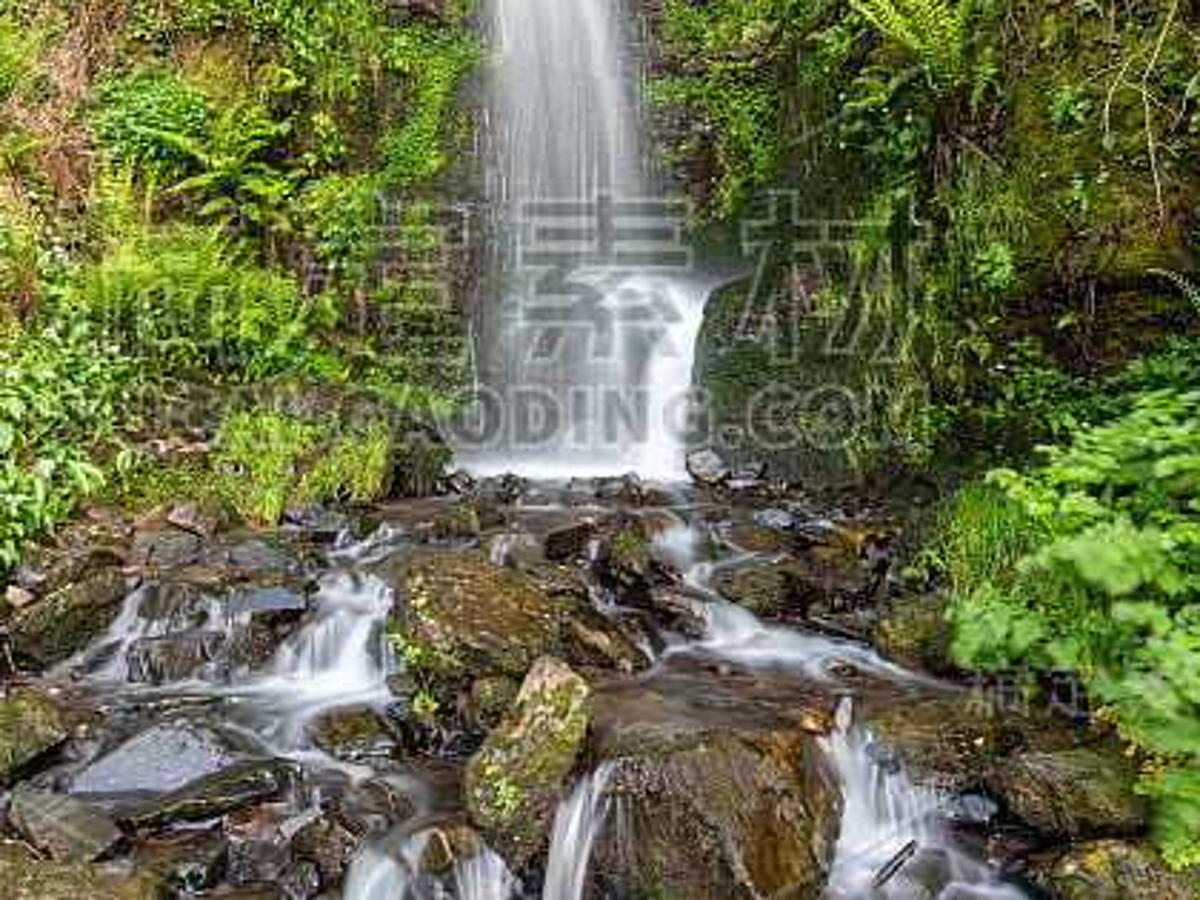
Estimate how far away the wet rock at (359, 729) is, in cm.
359.4
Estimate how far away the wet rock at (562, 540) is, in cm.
483.6
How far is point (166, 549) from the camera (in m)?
4.598
